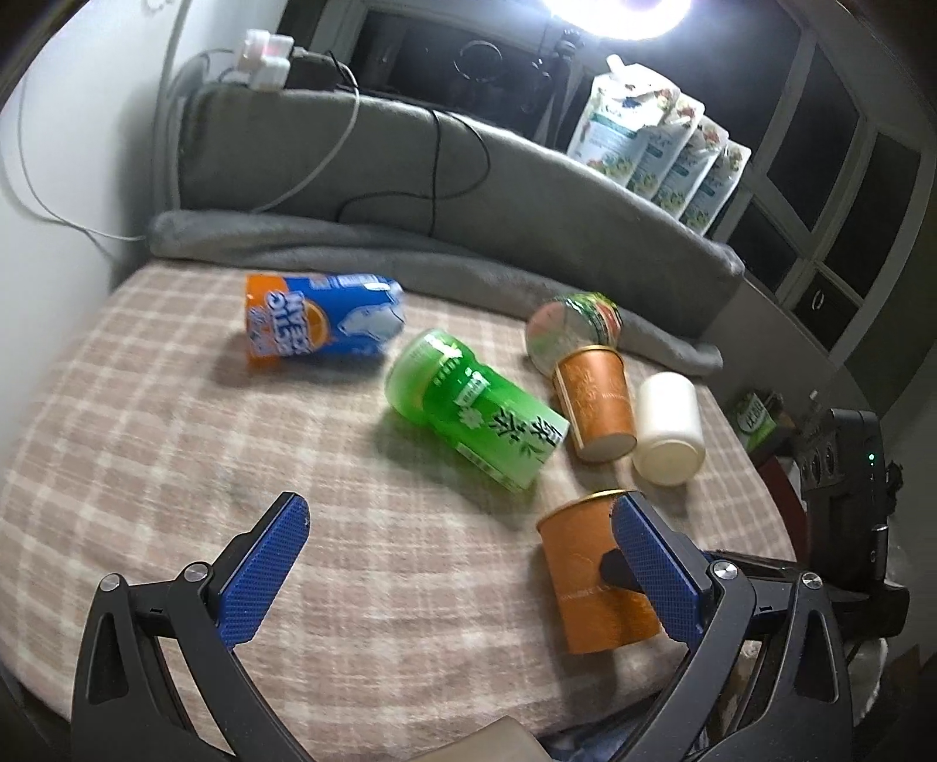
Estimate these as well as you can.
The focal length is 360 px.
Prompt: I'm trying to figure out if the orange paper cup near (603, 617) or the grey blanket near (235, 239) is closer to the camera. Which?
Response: the orange paper cup

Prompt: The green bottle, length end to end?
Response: ~114 millimetres

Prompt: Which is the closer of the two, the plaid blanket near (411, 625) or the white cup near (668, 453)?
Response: the plaid blanket

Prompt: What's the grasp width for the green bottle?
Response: ~56 millimetres

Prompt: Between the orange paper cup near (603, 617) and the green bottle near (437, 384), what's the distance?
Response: ~168 millimetres

